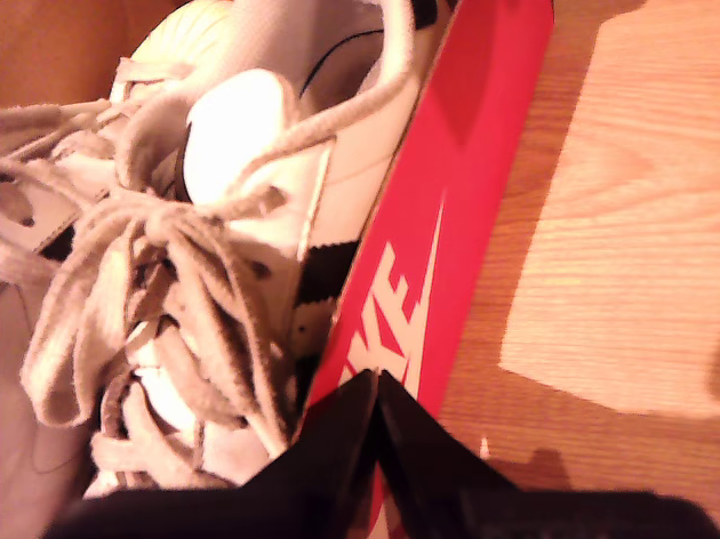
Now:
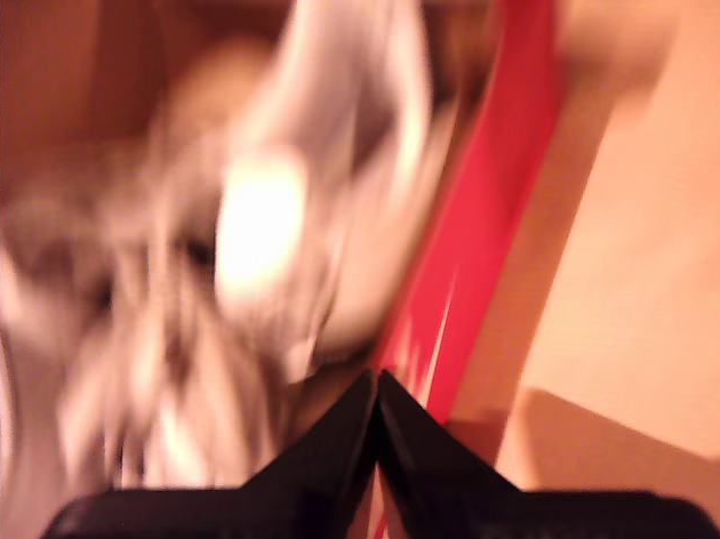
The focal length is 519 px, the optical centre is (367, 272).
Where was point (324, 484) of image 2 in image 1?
on the gripper
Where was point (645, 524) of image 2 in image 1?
on the gripper
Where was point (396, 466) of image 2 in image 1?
on the gripper
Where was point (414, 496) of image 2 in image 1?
on the gripper
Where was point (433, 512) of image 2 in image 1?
on the gripper
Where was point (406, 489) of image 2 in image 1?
on the gripper
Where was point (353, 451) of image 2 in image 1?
on the gripper
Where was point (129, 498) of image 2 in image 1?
on the gripper
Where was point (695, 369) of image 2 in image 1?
[632, 285]
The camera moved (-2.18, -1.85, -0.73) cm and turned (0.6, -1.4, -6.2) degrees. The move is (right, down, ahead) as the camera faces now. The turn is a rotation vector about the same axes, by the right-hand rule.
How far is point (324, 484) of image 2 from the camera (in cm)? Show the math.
In image 1: it moves with the camera, so can't triangulate
Depth by eye ≈ 7.9 cm
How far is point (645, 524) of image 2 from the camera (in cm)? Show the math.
In image 1: it moves with the camera, so can't triangulate
Depth by eye ≈ 5.3 cm
